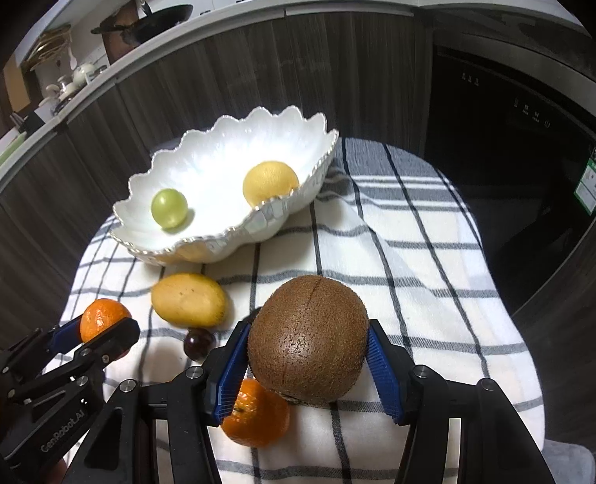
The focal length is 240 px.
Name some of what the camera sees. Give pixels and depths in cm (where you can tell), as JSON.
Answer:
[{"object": "yellow mango", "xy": [187, 299], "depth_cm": 17.5}, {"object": "brown kiwi", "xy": [308, 340], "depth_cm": 8.6}, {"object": "black appliance", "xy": [519, 129]}]

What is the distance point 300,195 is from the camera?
198mm

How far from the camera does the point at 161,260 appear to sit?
0.191m

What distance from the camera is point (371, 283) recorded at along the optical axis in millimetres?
193

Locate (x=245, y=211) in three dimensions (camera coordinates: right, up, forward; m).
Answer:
(-0.059, 0.035, 0.271)

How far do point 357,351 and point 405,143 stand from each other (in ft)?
2.715

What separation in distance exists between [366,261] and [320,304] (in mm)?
122

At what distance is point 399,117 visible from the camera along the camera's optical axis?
65.9cm

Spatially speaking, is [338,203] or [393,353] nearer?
[393,353]

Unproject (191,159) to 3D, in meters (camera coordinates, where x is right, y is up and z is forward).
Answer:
(-0.170, 0.133, 0.343)

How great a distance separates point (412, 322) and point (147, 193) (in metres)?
0.356

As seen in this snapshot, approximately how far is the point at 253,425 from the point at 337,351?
7.5 centimetres

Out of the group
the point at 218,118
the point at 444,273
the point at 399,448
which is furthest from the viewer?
the point at 218,118

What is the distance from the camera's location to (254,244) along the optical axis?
0.805 ft

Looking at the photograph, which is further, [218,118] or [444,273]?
[218,118]

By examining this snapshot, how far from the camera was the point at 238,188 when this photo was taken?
0.307 meters

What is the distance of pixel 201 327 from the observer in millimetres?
178

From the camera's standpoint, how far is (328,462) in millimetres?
105
